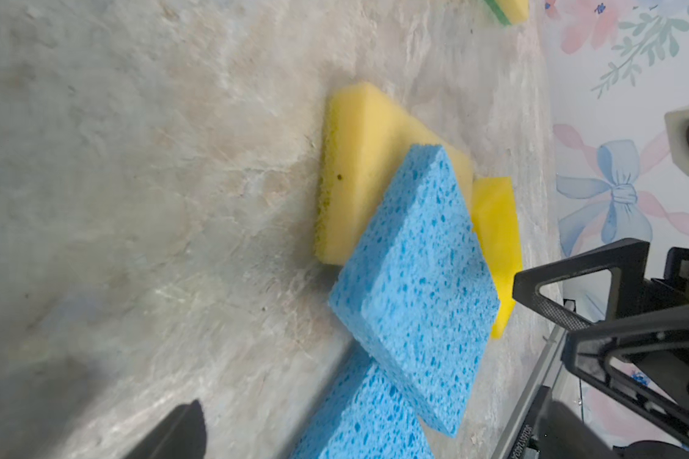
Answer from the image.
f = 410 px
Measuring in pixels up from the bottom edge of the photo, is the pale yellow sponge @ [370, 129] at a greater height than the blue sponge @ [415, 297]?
Yes
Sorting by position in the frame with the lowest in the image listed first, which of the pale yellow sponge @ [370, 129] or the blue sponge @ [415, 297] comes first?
The blue sponge
